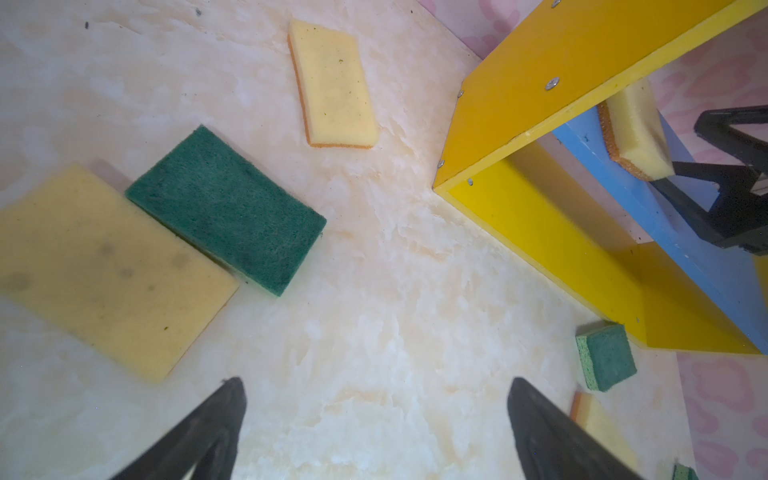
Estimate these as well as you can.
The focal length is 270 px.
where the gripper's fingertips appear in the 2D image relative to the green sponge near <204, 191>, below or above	below
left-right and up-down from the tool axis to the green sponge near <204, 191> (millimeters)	117 left, 32 up
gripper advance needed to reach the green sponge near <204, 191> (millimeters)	123
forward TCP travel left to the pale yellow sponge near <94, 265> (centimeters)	7.1
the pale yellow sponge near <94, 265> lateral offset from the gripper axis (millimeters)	158 left
